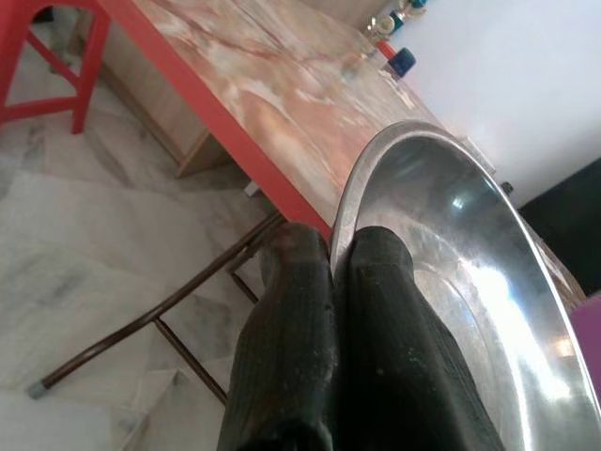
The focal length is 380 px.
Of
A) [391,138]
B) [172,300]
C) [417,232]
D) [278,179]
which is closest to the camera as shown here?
[391,138]

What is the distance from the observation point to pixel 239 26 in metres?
0.327

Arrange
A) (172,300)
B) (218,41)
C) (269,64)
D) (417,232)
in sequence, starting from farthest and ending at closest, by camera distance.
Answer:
(172,300), (269,64), (218,41), (417,232)

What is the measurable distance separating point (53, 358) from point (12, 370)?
0.065 m

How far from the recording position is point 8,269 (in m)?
0.774

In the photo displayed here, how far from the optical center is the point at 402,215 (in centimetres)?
17.6

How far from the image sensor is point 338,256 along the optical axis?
3.57 inches

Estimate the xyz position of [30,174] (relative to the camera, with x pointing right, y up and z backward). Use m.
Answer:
(-0.655, 0.126, -0.905)

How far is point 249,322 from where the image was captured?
0.221ft

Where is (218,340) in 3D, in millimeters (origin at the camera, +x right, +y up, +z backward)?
(-221, -296, -988)

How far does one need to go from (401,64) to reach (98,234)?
0.905 m

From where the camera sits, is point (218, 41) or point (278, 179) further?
point (218, 41)

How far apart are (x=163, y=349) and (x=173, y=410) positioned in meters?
0.135

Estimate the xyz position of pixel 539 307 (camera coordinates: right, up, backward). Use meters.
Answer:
(0.131, -0.045, -0.210)

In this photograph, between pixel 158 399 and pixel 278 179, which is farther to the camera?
pixel 158 399

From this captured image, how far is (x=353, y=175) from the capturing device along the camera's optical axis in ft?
0.352

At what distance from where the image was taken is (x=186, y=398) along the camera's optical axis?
33.49 inches

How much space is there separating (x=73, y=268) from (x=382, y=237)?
0.931 metres

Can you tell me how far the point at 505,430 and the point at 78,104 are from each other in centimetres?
115.5

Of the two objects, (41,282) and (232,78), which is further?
(41,282)

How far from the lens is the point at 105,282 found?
878 millimetres

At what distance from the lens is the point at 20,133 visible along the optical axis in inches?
37.37

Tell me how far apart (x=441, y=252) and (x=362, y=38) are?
752 mm
